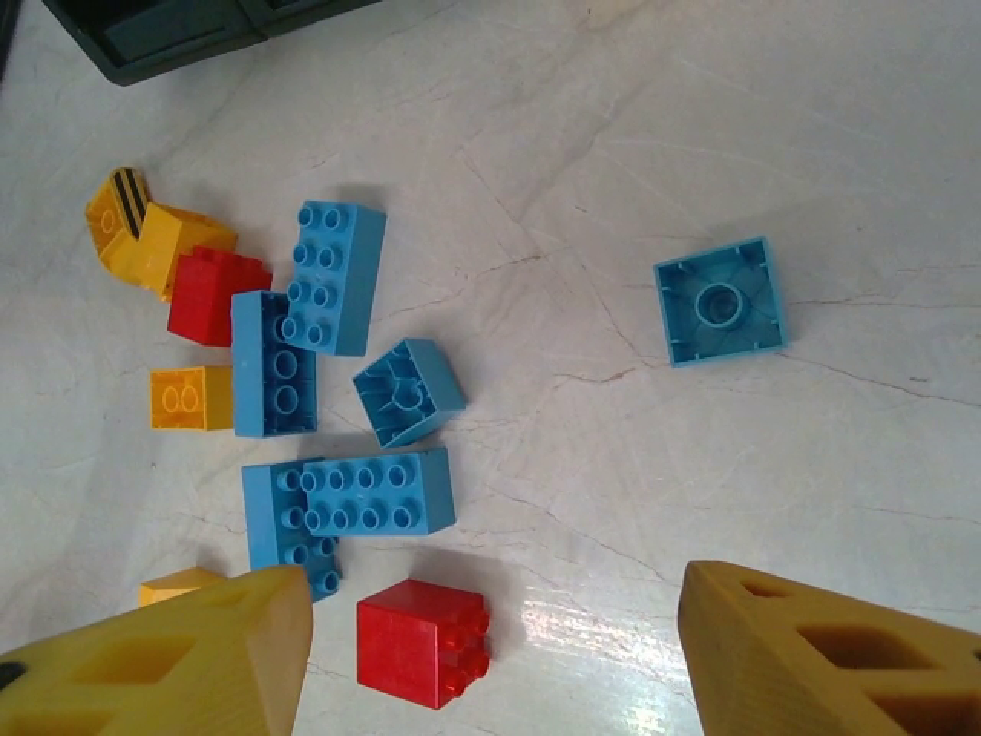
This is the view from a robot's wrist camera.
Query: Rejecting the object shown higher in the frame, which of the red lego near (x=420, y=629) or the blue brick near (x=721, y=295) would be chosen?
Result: the red lego
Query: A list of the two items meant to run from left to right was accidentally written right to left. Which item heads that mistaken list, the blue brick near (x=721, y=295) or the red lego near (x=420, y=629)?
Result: the blue brick
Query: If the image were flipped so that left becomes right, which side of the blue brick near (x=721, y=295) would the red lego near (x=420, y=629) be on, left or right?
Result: right
